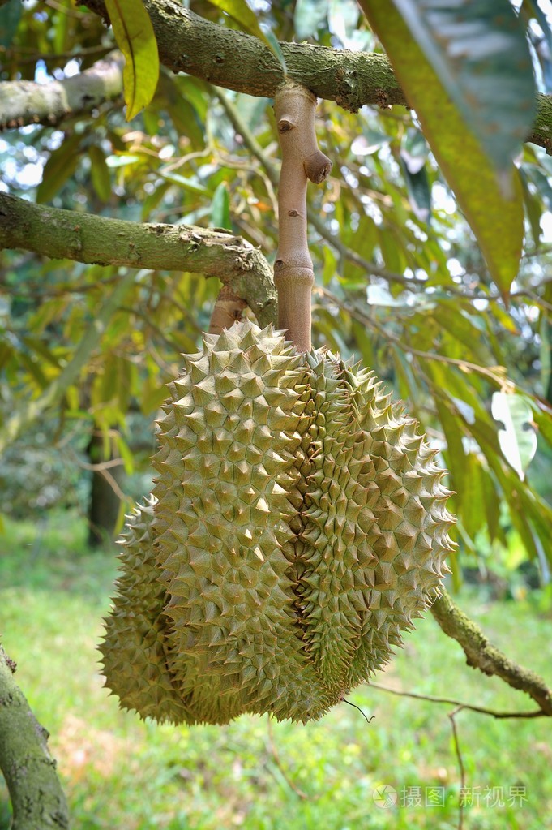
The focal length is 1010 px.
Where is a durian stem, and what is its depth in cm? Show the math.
Pixel: (294, 208)
Edges: (297, 83), (297, 346)
Span in the image = 346 - 83 = 263 px
Actual span: about 17.1 cm
Depth = focal length * actual span / span in the image = 1010 * 17.1 / 263 = 65.7 cm
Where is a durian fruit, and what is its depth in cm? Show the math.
Pixel: (275, 510)
Edges: (235, 715), (315, 102)
Span in the image = sqrt((315 - 235)^2 + (715 - 102)^2) = 618 px
Actual span: about 39.3 cm
Depth = focal length * actual span / span in the image = 1010 * 39.3 / 618 = 64.2 cm
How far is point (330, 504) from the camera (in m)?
0.639
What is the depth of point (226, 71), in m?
0.653
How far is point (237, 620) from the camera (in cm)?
61.5
